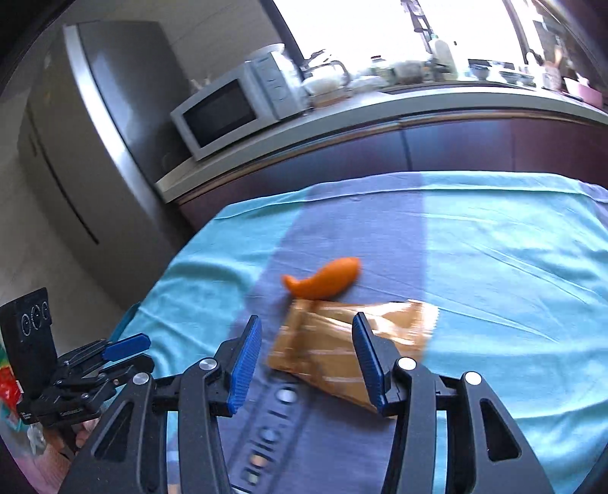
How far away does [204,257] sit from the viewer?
1.107 ft

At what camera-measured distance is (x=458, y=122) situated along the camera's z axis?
1.312 feet

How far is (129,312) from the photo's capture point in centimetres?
45.2

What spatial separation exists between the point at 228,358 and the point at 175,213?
820 mm

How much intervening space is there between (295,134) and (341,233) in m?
0.380

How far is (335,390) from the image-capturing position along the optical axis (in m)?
0.130

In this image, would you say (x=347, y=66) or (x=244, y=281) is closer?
(x=244, y=281)

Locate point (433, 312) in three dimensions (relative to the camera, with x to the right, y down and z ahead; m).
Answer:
(0.093, 0.036, 0.149)

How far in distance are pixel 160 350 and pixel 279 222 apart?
0.778 ft

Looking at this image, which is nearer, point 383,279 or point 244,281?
point 383,279

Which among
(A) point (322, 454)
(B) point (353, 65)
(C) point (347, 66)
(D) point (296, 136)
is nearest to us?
(A) point (322, 454)

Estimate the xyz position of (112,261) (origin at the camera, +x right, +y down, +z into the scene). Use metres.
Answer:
(-0.934, -0.008, 0.838)

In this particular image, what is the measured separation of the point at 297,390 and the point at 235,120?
2.668ft

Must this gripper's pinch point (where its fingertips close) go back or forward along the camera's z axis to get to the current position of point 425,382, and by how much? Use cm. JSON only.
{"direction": "back", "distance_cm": 6.6}

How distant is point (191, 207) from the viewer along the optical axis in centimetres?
70.1

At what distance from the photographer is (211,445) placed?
43 mm

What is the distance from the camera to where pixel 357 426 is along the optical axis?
11.5cm

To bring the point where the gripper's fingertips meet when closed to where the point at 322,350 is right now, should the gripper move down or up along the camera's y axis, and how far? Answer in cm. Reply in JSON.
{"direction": "down", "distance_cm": 2.3}

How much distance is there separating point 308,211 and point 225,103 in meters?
0.625

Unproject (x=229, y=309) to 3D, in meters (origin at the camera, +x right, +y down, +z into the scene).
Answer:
(-0.082, 0.050, 0.238)

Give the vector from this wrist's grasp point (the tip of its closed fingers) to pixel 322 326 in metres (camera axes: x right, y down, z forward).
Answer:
(0.011, 0.009, 0.032)

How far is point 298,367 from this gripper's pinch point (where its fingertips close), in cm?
4.6

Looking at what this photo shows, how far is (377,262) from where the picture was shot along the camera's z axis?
0.683ft

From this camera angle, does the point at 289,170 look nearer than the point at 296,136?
No

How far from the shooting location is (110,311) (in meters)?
1.115

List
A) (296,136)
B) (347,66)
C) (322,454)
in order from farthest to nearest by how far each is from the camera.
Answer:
(347,66) → (296,136) → (322,454)

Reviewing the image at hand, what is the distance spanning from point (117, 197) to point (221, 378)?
2.760ft
